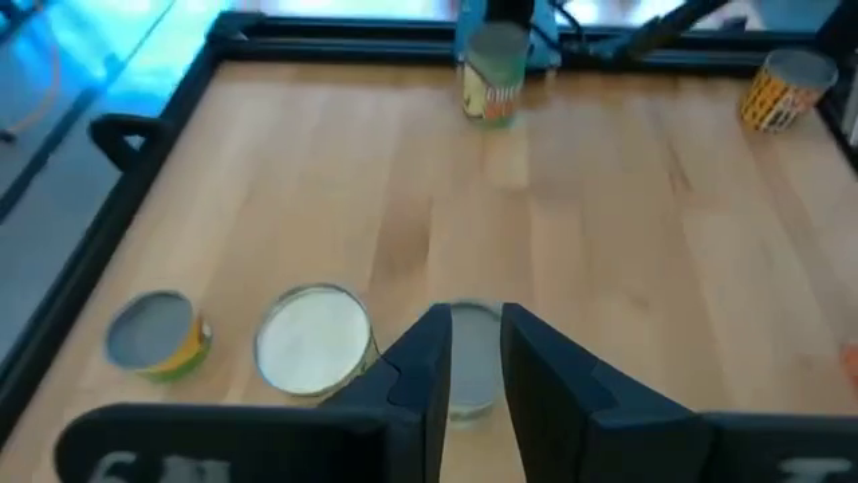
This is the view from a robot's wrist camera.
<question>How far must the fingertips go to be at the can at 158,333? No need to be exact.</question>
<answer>31 centimeters</answer>
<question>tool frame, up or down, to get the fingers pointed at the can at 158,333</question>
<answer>down</answer>
